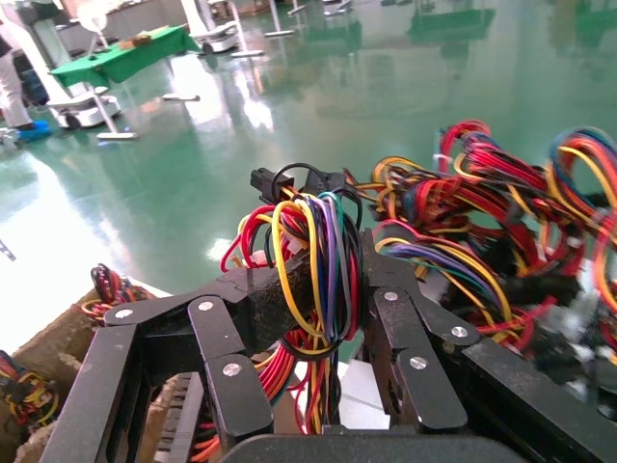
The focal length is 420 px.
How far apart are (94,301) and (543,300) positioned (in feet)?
1.542

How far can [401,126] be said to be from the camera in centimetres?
287.7

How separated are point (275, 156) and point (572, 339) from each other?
2753mm

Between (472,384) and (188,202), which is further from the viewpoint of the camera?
(188,202)

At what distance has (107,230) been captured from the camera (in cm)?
257.1

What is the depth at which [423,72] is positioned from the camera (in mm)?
3511

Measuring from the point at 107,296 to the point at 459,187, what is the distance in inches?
15.44

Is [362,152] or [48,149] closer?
[362,152]

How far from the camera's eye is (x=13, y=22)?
3733 mm

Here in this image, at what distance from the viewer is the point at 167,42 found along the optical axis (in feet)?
12.654

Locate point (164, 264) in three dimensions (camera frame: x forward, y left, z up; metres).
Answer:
(2.182, 0.742, -0.172)

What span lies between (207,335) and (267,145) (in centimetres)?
306.5

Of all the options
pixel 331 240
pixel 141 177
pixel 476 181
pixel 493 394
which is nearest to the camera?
pixel 493 394

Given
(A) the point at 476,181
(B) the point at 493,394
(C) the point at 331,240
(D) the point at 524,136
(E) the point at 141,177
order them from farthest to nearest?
(E) the point at 141,177 > (D) the point at 524,136 > (A) the point at 476,181 > (C) the point at 331,240 > (B) the point at 493,394

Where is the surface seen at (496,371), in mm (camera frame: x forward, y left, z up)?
(86, -39, -29)

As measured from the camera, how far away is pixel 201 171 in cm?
293.0

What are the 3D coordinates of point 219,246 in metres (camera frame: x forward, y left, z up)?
(2.207, 0.464, -0.078)

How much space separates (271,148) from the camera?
303.1cm

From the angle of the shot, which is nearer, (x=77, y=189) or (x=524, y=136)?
(x=524, y=136)

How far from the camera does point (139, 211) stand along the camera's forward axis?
8.749 feet

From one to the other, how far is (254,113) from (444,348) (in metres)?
3.681

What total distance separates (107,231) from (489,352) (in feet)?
9.021

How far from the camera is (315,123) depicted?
3205 millimetres
